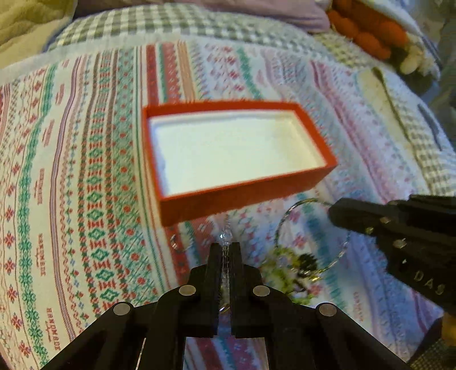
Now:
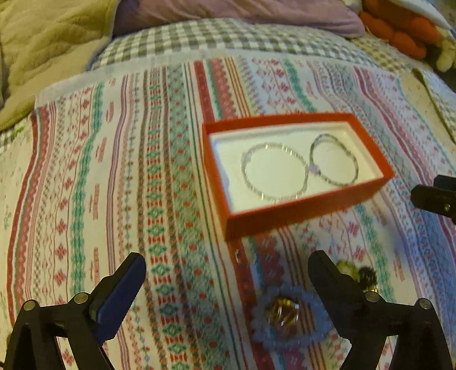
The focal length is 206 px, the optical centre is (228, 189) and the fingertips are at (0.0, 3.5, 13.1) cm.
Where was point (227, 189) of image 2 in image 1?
[163, 172]
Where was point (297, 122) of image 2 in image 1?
[242, 109]
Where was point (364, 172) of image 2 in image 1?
[306, 160]
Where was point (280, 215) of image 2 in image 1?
[216, 199]
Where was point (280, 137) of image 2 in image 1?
[224, 123]
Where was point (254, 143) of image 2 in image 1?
[196, 128]
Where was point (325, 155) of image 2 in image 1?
[268, 142]
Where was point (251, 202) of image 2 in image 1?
[187, 186]
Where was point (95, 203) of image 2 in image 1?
[39, 188]
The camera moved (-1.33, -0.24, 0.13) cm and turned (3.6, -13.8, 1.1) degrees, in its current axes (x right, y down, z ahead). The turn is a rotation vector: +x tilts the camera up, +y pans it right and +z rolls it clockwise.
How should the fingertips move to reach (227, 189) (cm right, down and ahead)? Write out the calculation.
Same point in image 1: (163, 172)
Lens distortion: too large to triangulate
Depth ≈ 17.5 cm
Right of the camera = (x - centre x) · depth / focal length = (227 - 228) · 17.5 / 206 = -0.1 cm
Down from the camera = (y - centre y) · depth / focal length = (189 - 189) · 17.5 / 206 = 0.0 cm
Offset = (right, down, depth) - fingertips = (-0.1, 0.0, 17.5) - (0.0, 3.5, 13.1) = (-0.1, -3.5, 4.4) cm
Between the fingers? no
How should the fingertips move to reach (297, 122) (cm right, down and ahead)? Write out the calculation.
Same point in image 1: (242, 109)
Lens distortion: small
With the camera's turn undone = (242, 109) rotated by (-3.6, 13.8, -1.1) degrees = (291, 120)
Shift in x = 291 - 297 = -6 px, too small to triangulate
Depth ≈ 20.6 cm
Right of the camera ≈ 7.5 cm
Down from the camera ≈ -7.3 cm
Offset = (right, down, depth) - fingertips = (7.5, -7.3, 20.6) - (0.0, 3.5, 13.1) = (7.5, -10.8, 7.5) cm
Between the fingers? no
